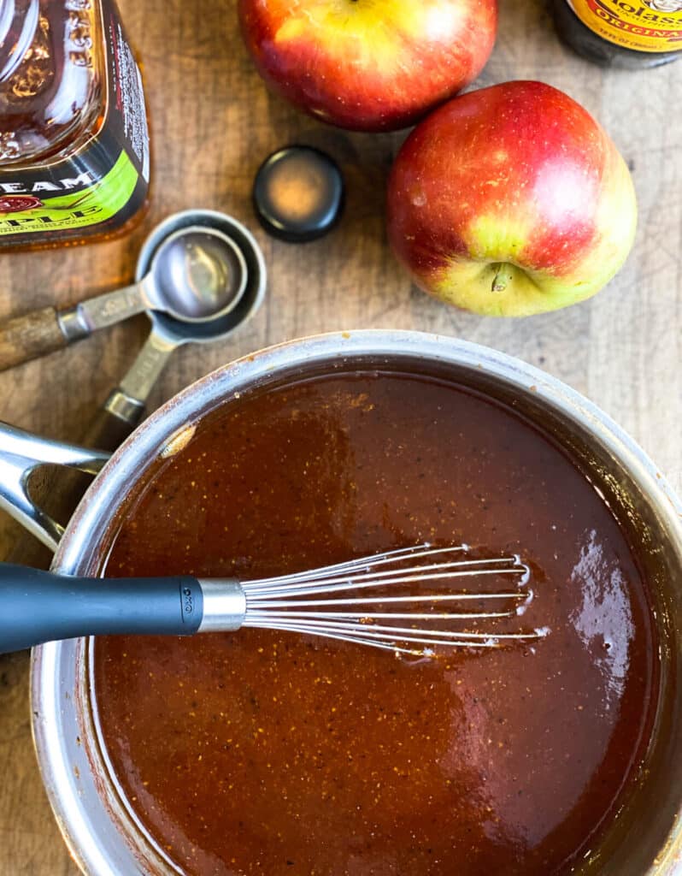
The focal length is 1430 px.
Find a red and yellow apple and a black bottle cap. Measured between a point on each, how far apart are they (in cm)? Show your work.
Red and yellow apple: at (510, 203), depth ~ 44.3 cm
Black bottle cap: at (297, 193), depth ~ 48.4 cm
Difference across the image ~ 6.8 cm
Depth difference = 48.4 - 44.3 = 4.1 cm
Straight-line distance = sqrt(difference across the image**2 + depth difference**2) = sqrt(6.8**2 + 4.1**2) = 7.9 cm
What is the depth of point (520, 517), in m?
0.456
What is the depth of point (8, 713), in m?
0.489
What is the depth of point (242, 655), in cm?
45.5
